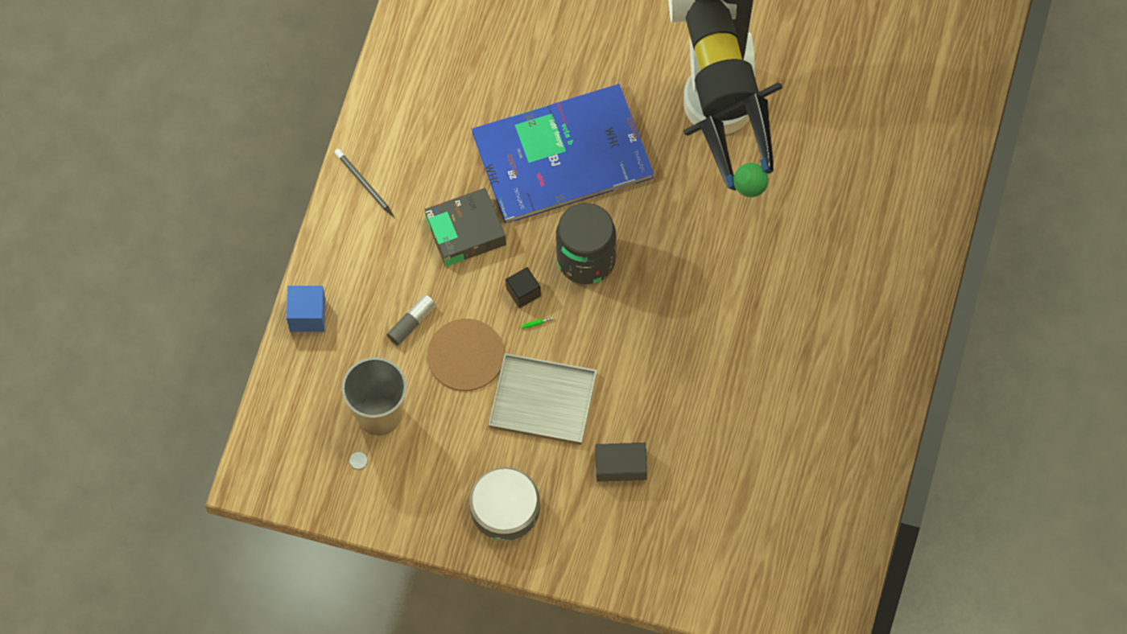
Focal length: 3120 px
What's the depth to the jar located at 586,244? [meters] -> 3.82 metres
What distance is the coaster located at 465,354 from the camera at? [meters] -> 3.86 metres
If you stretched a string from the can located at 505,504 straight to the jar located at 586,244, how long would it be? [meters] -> 0.34 metres
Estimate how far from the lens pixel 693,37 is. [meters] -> 3.62 metres
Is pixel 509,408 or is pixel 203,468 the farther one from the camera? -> pixel 203,468
